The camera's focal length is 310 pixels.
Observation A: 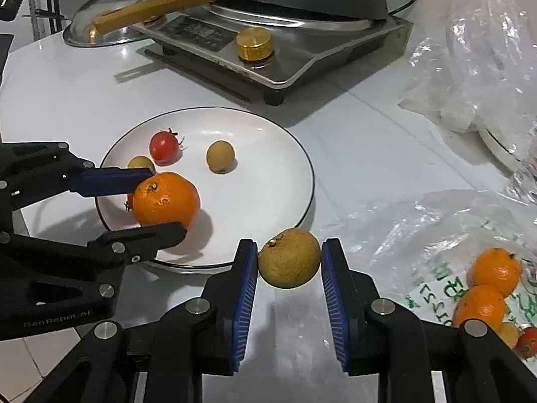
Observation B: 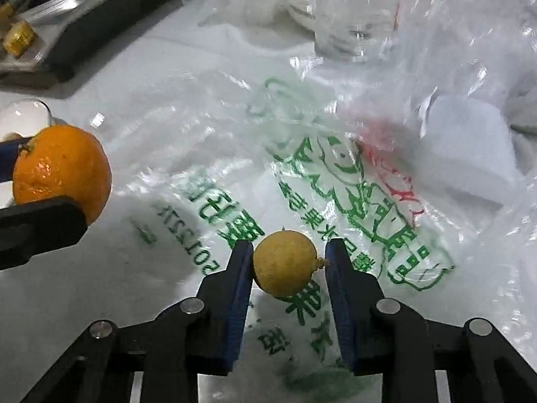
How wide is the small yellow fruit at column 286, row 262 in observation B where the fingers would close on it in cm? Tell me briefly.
Probably around 2.6 cm.
